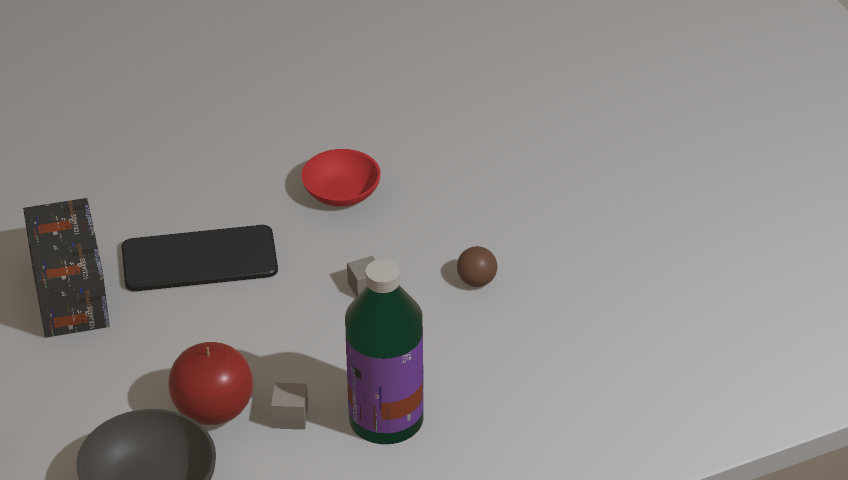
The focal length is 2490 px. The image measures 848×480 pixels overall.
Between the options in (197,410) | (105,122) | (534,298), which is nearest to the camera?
(197,410)

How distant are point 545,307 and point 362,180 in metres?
0.258

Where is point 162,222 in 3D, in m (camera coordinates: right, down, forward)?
(-0.264, -0.018, 2.516)

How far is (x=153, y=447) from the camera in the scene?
89.54 inches

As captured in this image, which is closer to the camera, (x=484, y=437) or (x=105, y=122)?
(x=484, y=437)

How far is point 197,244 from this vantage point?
8.134ft

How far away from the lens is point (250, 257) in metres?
2.464

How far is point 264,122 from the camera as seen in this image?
263.3cm

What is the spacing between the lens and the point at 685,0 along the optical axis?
278.8cm

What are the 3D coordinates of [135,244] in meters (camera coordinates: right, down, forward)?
(-0.287, 0.004, 2.480)

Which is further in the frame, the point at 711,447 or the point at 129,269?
the point at 129,269

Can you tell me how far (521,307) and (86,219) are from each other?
430 mm

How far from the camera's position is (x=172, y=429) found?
89.49 inches

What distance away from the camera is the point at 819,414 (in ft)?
7.581

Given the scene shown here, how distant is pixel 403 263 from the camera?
2.468 m

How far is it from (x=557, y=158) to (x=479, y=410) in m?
0.373

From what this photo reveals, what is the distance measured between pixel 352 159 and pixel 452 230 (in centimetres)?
13.8
